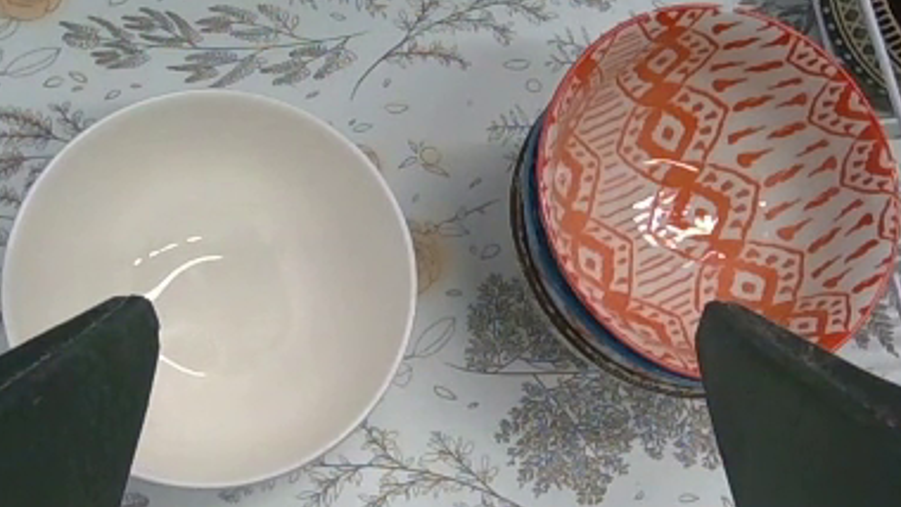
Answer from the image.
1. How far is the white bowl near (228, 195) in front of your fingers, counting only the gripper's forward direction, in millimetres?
122 mm
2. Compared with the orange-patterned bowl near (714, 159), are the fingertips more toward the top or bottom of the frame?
bottom
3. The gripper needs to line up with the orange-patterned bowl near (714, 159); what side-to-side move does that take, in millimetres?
right by 99 mm
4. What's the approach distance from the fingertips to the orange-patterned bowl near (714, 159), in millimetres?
142 mm
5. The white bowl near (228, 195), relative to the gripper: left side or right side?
left
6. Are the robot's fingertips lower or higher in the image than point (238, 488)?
higher
